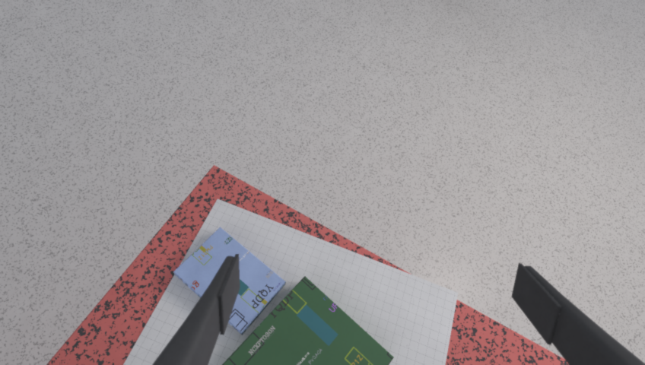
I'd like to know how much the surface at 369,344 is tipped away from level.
0 deg.
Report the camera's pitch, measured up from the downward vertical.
31 deg.
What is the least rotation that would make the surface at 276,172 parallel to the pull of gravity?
90 deg.
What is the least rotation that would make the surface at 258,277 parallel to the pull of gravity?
90 deg.
